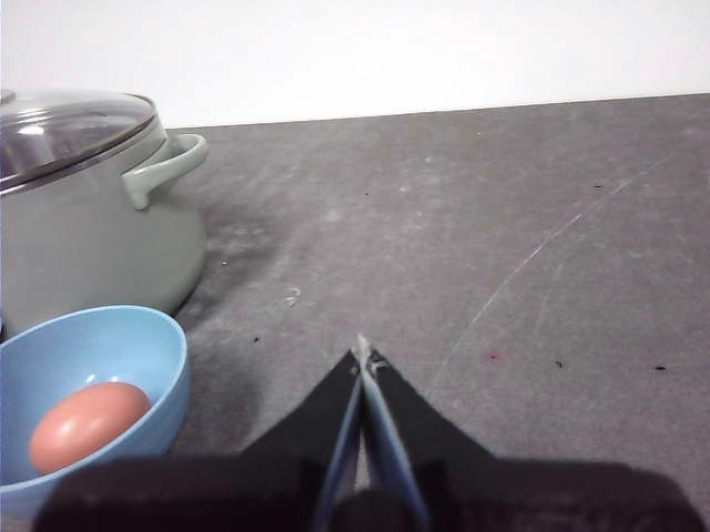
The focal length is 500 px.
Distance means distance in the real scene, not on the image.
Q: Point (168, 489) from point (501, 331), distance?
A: 0.288 m.
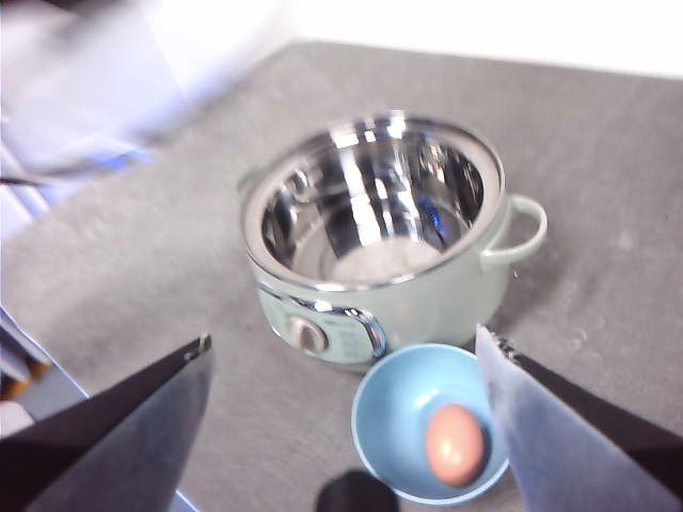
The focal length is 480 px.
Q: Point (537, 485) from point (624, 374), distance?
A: 0.354 m.
